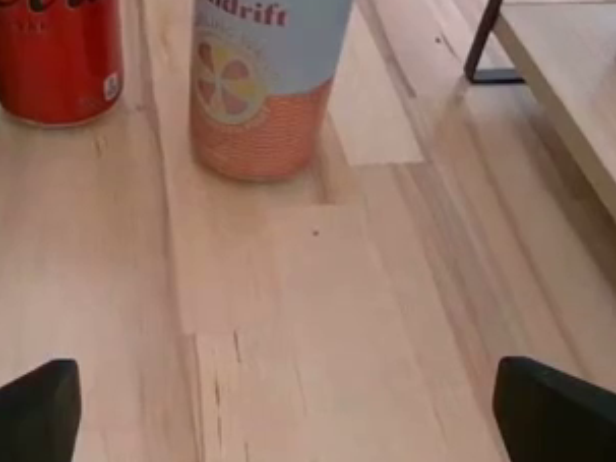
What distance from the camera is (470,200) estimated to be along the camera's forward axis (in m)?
0.340

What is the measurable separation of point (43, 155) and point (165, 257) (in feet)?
0.283

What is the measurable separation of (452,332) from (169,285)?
0.121m

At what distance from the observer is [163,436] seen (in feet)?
0.762

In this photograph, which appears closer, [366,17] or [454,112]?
[454,112]

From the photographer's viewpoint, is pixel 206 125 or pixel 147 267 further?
pixel 206 125

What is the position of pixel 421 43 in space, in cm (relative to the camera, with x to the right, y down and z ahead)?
(6.9, -11.5, 42.5)

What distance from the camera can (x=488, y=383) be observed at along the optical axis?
27.2cm

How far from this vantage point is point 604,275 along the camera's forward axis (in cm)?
32.1

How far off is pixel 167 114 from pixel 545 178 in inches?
7.89

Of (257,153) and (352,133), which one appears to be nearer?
(257,153)

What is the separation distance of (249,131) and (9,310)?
0.418 ft

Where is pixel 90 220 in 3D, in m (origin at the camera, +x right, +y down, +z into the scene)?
(-0.099, -0.005, 0.291)

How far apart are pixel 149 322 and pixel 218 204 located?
0.237 ft

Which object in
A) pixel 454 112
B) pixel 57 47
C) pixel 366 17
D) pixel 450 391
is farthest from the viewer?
pixel 366 17

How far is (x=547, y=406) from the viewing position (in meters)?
0.094

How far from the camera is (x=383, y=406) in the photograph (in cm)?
25.7

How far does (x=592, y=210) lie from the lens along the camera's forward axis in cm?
35.0

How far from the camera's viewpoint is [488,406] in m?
0.265

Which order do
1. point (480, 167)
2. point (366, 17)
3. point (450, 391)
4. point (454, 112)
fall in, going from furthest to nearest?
point (366, 17) → point (454, 112) → point (480, 167) → point (450, 391)

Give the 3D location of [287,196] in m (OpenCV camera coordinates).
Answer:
(-0.011, -0.016, 0.321)

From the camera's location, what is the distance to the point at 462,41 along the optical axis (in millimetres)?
434

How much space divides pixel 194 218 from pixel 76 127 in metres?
0.084
